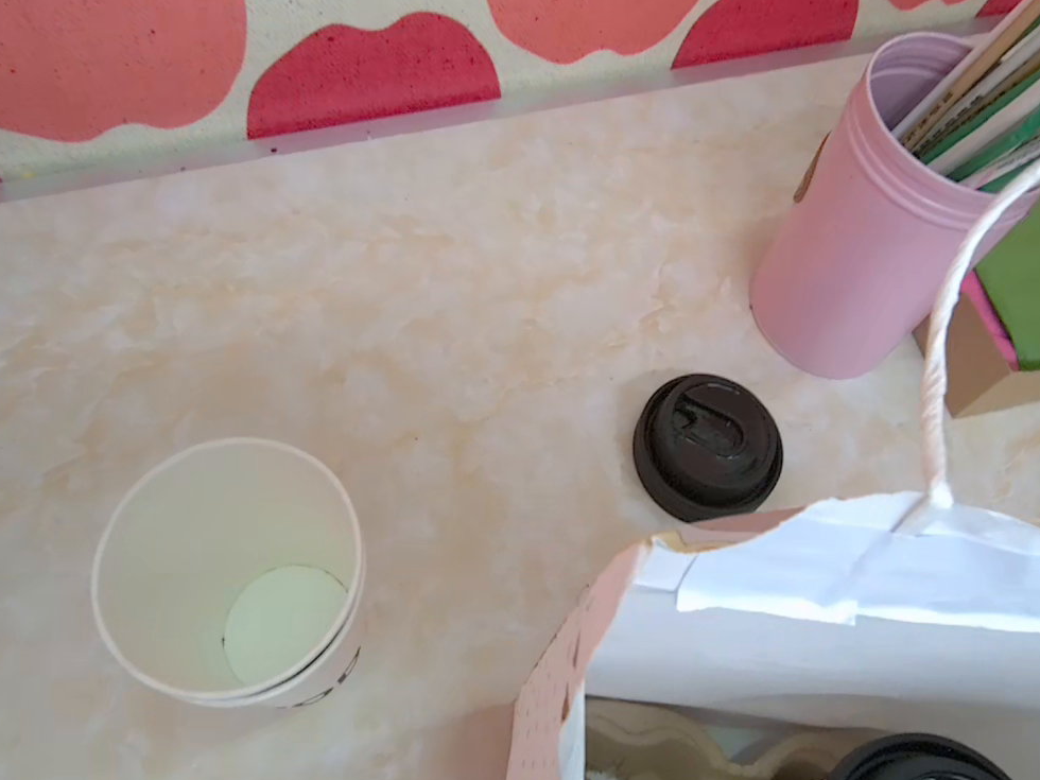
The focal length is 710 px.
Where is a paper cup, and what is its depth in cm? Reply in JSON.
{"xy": [226, 583], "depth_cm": 32.8}
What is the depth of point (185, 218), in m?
0.444
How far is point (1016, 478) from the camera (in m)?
0.476
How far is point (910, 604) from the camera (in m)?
0.179
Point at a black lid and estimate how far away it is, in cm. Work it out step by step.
Location: (707, 440)
Edge pixels: (633, 458), (778, 432)
Apparent size = √((778 − 633)² + (458 − 432)²) = 147 px
Physical size ≈ 8.8 cm
Depth = focal length × physical size / apparent size = 710 × 8.8 / 147 = 42.5 cm
